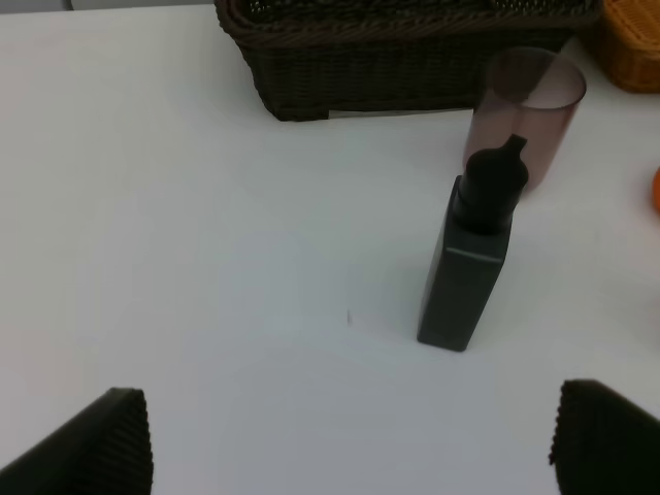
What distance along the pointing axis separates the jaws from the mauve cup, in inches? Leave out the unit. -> 14.6
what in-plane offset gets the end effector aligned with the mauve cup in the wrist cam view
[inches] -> 5.7 right; 0.1 up
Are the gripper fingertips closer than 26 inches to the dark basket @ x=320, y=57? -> yes
